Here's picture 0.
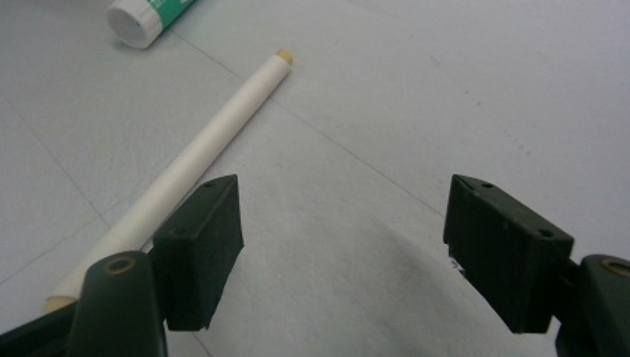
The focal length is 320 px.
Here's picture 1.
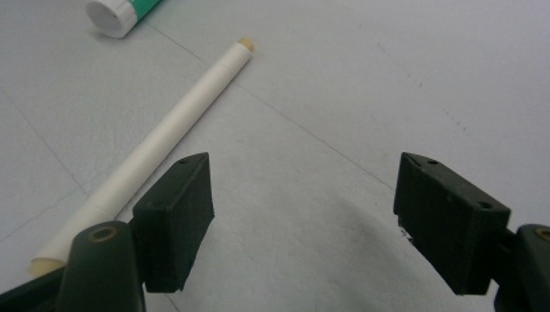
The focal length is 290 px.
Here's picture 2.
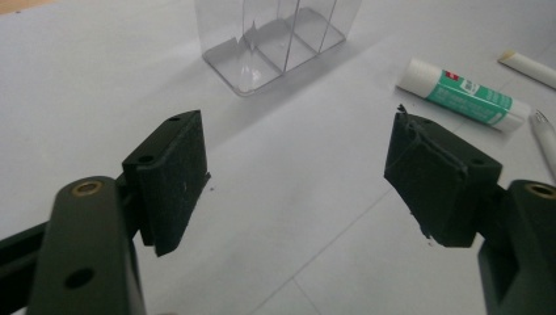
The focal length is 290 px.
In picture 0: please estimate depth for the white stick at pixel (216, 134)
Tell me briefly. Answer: Maybe 13.9 centimeters.
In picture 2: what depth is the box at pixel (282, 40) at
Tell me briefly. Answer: That's 20.5 centimeters.
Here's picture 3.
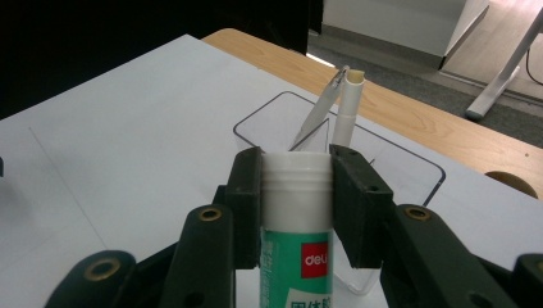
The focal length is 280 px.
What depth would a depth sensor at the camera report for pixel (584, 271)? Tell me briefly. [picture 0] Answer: Close to 6.1 centimeters.
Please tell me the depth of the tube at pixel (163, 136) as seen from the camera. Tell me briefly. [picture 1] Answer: 13.1 centimeters, roughly.
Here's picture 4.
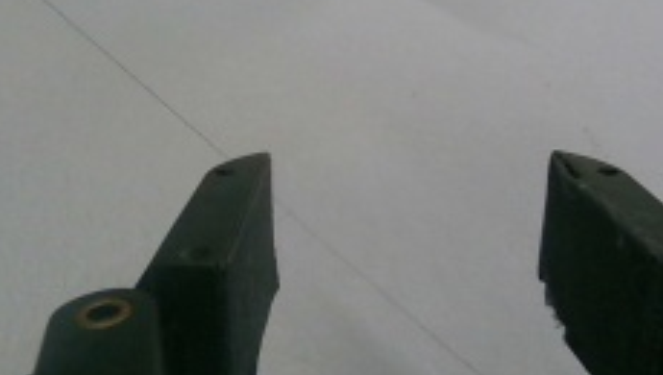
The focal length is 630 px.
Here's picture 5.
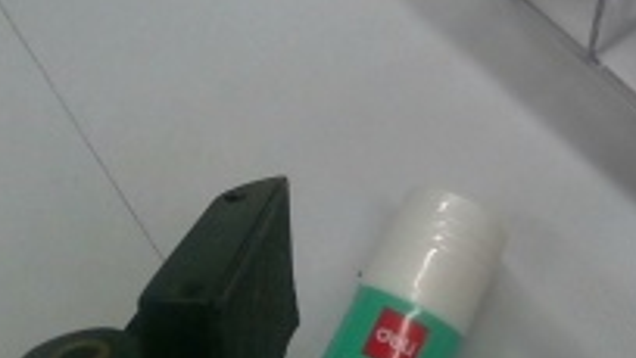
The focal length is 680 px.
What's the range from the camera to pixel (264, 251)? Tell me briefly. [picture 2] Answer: Estimated at 16.7 centimeters.
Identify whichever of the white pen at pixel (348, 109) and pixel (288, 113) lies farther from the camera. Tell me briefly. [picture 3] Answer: Farther: pixel (288, 113)
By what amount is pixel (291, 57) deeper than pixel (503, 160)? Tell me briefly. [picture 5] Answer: Something like 3.0 centimeters.
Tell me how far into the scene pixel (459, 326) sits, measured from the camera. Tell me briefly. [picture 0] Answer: Its depth is about 11.0 centimeters.
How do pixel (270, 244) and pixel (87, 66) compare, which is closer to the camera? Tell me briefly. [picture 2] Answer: The nearer one is pixel (270, 244).
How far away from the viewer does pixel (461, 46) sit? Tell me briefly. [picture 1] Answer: I'd say 18.8 centimeters.
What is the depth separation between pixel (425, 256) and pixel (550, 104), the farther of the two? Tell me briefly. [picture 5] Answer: About 3.4 centimeters further away.
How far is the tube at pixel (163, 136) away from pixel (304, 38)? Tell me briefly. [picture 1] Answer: 11.5 centimeters
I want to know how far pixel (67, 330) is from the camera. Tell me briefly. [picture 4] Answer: Pixel (67, 330) sits about 6.6 centimeters away.
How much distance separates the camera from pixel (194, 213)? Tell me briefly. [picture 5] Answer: The camera is 18.4 centimeters from pixel (194, 213).
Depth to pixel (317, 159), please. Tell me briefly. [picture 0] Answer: The depth is 14.6 centimeters.
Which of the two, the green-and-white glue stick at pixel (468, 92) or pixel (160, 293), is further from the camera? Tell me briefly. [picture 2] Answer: It would be the green-and-white glue stick at pixel (468, 92).
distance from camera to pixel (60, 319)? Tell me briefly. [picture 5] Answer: About 18.0 centimeters.
